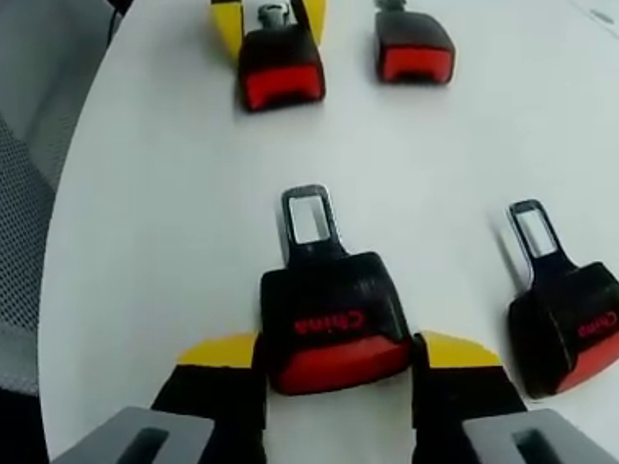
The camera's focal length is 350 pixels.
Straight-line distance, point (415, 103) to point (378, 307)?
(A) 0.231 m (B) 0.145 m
B
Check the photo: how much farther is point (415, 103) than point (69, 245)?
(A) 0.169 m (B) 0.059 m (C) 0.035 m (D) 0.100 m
C
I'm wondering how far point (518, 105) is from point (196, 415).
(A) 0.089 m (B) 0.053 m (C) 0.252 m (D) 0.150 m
C
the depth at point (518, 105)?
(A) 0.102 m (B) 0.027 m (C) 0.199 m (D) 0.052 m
C
